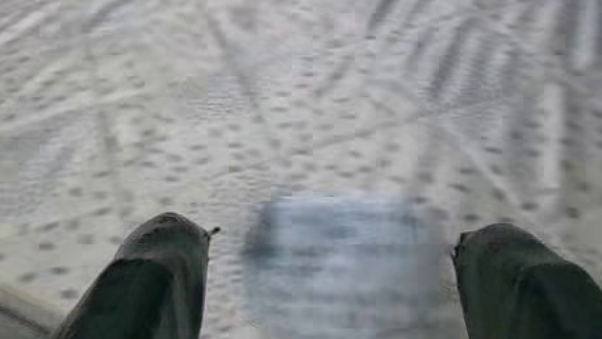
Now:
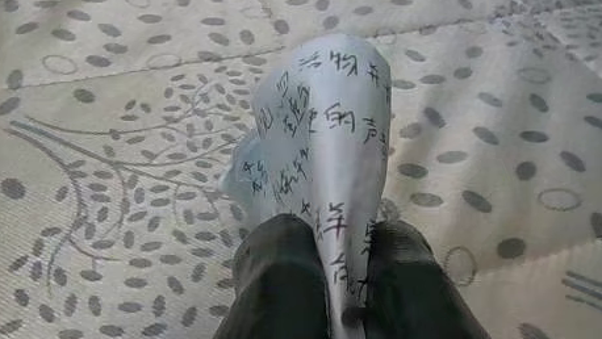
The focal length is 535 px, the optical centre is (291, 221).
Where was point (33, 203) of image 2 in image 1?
hidden
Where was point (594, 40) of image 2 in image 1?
[471, 130]
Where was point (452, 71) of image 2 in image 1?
[378, 163]
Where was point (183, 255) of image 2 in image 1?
[227, 285]
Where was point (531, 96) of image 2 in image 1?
[425, 174]
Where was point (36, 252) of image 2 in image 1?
hidden
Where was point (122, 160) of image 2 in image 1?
hidden
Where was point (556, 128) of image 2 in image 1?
[437, 193]
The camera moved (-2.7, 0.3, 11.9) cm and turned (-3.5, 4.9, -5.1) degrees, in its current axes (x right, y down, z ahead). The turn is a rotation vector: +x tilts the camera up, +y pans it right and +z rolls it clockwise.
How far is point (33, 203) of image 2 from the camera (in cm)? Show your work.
Same point in image 1: hidden, so can't triangulate
Depth ≈ 13.3 cm
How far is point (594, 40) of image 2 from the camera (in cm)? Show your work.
Same point in image 1: (471, 130)
Lens distortion: small
With the camera's turn undone = (471, 130) rotated by (3.5, -4.9, 5.1) degrees = (432, 113)
Disparity in x = 432 − 594 = -162 px
Pixels from centre = 432 − 291 = 141 px
Depth = (focal length × move right − pixels from centre × move ahead) / disparity = (535 × (-2.7) − 141 × 11.9) / (-162) = (-1444.5 − 1677.9) / (-162) = -3122.4 / (-162) = 19.3 cm
